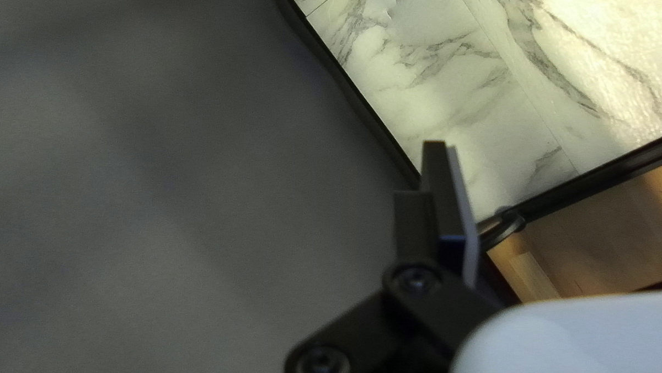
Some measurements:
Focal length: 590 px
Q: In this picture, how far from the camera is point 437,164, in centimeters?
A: 13.2 centimeters
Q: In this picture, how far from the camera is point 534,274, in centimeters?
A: 71.7 centimeters
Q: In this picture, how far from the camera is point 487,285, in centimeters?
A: 73.8 centimeters
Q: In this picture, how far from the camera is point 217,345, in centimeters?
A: 44.5 centimeters
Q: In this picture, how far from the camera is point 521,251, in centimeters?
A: 70.9 centimeters
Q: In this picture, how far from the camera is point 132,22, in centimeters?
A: 52.8 centimeters
